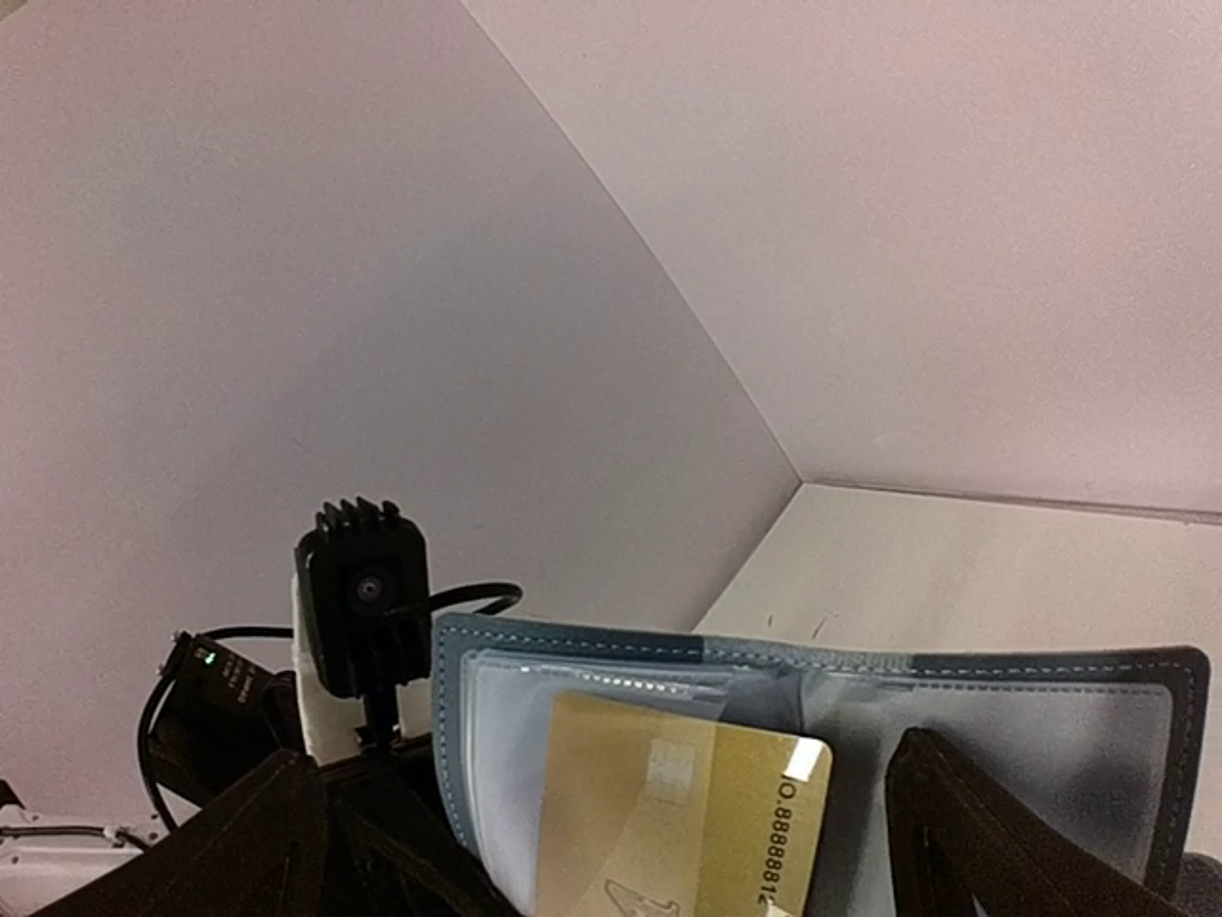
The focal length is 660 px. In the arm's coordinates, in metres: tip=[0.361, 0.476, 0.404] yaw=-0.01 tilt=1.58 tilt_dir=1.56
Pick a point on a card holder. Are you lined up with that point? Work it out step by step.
Card holder: pixel (1093, 736)
Going straight down, the gripper lands at: (646, 833)
Error right in the picture ~ 0.072 m
Error up in the picture ~ -0.014 m, after correcting for the viewing angle (in raw pixels, the point is above the landing spot)
Picture right, in the arm's axes = (cos(yaw), sin(yaw)) = (cos(-0.01), sin(-0.01)) = (1.000, -0.010)
Picture up, in the arm's axes = (-sin(yaw), cos(yaw)) = (0.010, 1.000)
Move = error right * picture right + error up * picture up = 0.072 * (1.000, -0.010) + (-0.014) * (0.010, 1.000) = (0.072, -0.015) m
Target = tip + move = (0.361, 0.476) + (0.072, -0.015) = (0.433, 0.461) m
Distance to move = sqrt(0.072**2 + (-0.015)**2) = 0.074 m
Lined up (within 0.02 m)? 0.074 >= 0.02, so no
